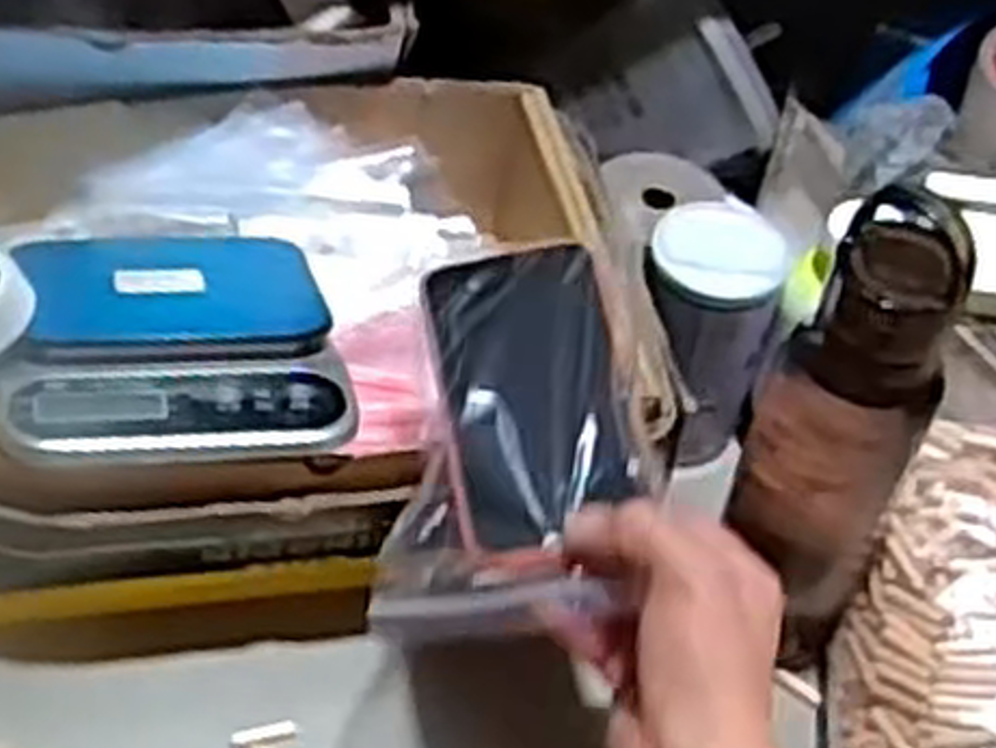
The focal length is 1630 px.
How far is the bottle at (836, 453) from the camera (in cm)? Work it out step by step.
Endpoints: (966, 227), (782, 653)
Physical span ≈ 19.6 cm
Span in the image = sqrt((966 - 782)^2 + (653 - 227)^2) = 464 px
Depth = focal length * physical span / span in the image = 1630 * 19.6 / 464 = 68.9 cm
